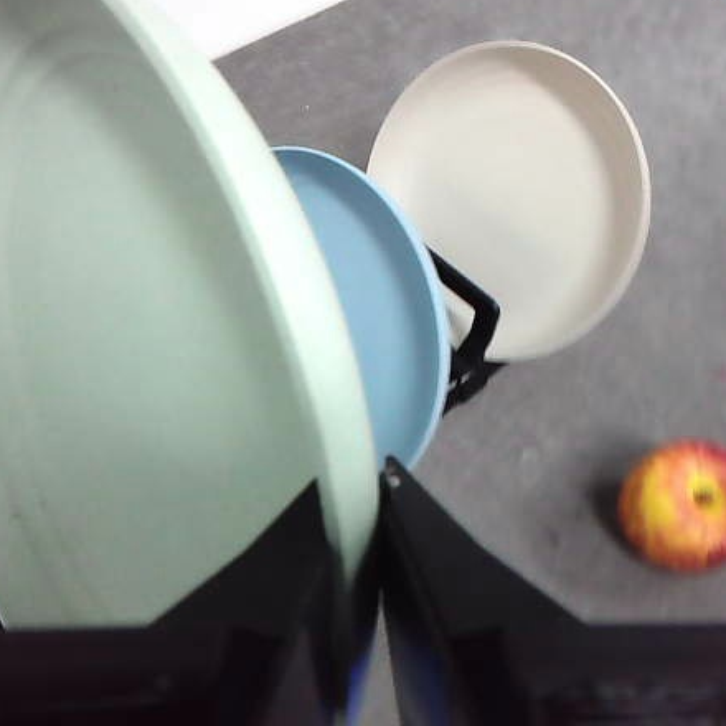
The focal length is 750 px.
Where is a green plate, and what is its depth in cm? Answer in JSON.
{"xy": [129, 345], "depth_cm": 17.7}
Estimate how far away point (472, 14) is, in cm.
79.4
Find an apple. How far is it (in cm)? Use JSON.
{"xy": [690, 499], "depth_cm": 40.1}
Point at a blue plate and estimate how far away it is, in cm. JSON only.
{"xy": [381, 271], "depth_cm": 38.6}
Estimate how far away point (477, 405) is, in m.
0.51
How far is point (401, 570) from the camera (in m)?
0.10
